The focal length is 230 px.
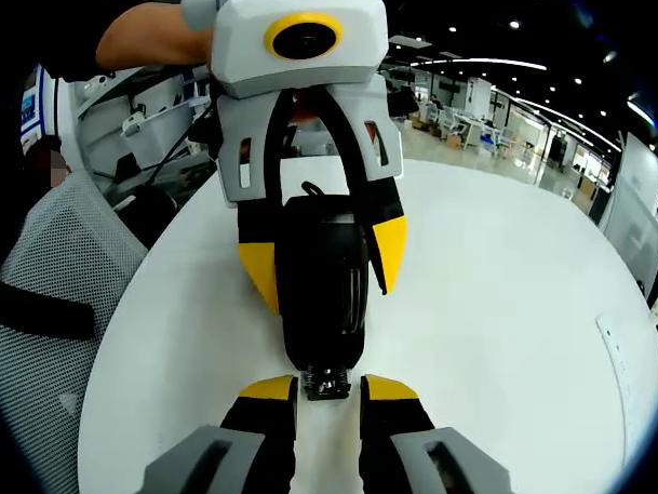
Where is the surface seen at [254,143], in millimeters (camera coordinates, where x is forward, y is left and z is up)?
(105, 38, 54)

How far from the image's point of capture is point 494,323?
149 millimetres

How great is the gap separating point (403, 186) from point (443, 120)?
14.462 ft

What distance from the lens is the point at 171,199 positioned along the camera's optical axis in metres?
0.757

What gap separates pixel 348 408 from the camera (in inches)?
4.41

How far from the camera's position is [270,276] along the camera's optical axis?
0.394ft

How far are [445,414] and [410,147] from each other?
3541 millimetres

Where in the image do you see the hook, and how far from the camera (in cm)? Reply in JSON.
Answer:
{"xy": [327, 384], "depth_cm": 10.9}

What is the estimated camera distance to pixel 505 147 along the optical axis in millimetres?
3299

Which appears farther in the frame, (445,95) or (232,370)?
(445,95)

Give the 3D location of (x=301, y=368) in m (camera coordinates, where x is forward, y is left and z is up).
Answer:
(0.119, 0.016, -0.070)

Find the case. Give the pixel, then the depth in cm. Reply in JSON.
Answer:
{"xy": [321, 280], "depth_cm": 10.3}

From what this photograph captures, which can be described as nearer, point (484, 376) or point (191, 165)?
point (484, 376)

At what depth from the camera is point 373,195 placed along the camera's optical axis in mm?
119

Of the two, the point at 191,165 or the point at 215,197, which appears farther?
the point at 191,165

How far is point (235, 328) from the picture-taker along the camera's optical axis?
154 millimetres

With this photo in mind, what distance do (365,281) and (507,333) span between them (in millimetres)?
150

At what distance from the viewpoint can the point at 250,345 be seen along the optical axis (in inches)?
5.67

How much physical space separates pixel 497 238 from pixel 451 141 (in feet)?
13.789
